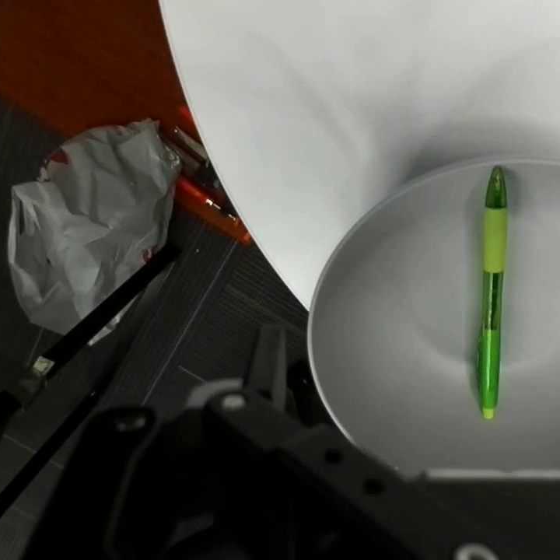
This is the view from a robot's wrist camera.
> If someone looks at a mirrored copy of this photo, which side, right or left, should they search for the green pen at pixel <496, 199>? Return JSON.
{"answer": "left"}
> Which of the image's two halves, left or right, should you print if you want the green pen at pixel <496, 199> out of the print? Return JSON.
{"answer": "left"}
